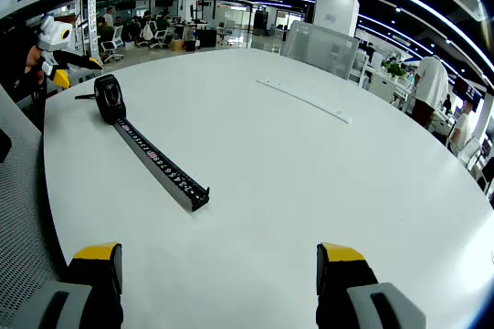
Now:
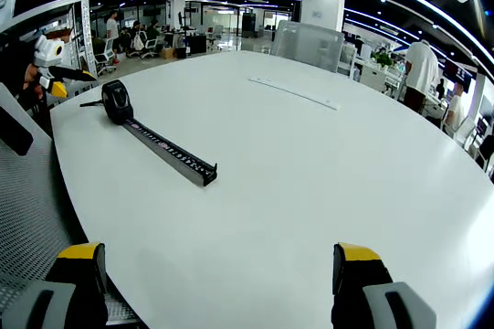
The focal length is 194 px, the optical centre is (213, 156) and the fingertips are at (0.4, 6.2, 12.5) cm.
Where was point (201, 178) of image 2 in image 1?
[190, 202]
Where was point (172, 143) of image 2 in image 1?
[162, 153]
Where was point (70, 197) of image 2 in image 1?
[51, 208]
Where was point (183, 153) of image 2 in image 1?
[173, 167]
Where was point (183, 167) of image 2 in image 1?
[171, 186]
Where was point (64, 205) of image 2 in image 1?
[44, 216]
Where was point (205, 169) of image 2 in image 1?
[196, 192]
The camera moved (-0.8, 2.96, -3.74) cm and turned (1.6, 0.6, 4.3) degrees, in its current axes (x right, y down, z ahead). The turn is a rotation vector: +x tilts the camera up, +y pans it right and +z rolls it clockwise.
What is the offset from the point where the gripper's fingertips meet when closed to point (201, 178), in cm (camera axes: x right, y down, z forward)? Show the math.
Same point in image 1: (190, 202)
Lens distortion: small
Corrected for the turn = (190, 202) rotated by (-1.6, -0.6, -4.3) degrees = (192, 210)
Shift in y = 210 - 178 = 32 px
Pixels from centre = 210 - 156 = 54 px
Depth = (focal length × move down - pixels from centre × move ahead) / shift = (194 × 2.96 - 54 × (-3.74)) / 32 = (574.24 - (-201.96)) / 32 = 776.2 / 32 = 24.3 cm
Right of the camera = (x - centre x) × depth / focal length = (201 - 213) × 24.3 / 194 = -1.5 cm
Down from the camera = (y - centre y) × depth / focal length = (178 - 156) × 24.3 / 194 = 2.8 cm
From the fingertips = (right, down, depth) - fingertips = (-1.5, 2.8, 24.3) - (0.4, 6.2, 12.5) = (-1.9, -3.4, 11.8) cm
Between the fingers? no
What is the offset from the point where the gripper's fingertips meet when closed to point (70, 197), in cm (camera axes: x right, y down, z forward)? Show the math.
Same point in image 1: (51, 208)
Lens distortion: too large to triangulate
Depth by eye ≈ 22.0 cm
Right of the camera ≈ -20.8 cm
Down from the camera ≈ 6.1 cm
From the fingertips = (right, down, depth) - fingertips = (-20.8, 6.1, 22.0) - (0.4, 6.2, 12.5) = (-21.2, -0.1, 9.5) cm
Between the fingers? no
